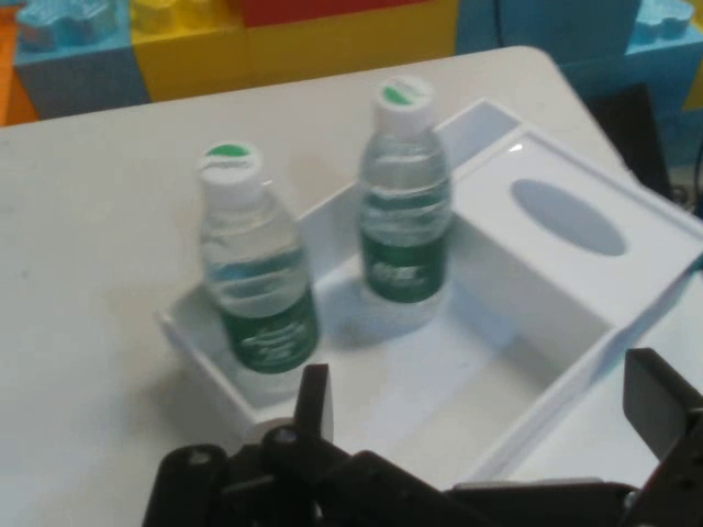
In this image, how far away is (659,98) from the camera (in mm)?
1198

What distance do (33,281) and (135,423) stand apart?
0.158 m

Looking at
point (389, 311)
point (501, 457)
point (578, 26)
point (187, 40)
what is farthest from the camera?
point (578, 26)

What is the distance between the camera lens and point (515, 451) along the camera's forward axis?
15.06 inches

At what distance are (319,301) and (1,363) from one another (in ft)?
0.748

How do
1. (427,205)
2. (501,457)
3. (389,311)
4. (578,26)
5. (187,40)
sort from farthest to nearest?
1. (578,26)
2. (187,40)
3. (389,311)
4. (427,205)
5. (501,457)

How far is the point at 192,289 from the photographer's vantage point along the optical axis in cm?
40.9

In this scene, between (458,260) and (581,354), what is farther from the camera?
(458,260)

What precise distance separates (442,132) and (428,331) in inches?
6.26

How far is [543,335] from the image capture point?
45.5cm

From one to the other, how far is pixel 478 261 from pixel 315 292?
12.5 centimetres

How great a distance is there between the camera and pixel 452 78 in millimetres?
668

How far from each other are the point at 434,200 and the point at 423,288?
0.248ft

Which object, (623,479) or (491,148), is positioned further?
(491,148)

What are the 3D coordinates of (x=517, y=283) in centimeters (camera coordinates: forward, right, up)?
(44.4, 11.0, -1.4)

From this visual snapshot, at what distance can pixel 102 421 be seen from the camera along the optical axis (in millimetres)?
445

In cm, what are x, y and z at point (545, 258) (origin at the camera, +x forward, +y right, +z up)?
(42.6, 12.3, 0.3)

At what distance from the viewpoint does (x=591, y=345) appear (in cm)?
41.6

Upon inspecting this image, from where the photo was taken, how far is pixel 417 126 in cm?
35.7

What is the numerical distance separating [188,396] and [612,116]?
0.947 metres

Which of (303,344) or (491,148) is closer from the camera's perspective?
(303,344)

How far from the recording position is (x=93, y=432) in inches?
17.31

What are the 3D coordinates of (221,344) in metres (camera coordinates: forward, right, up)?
(0.462, -0.091, -0.057)
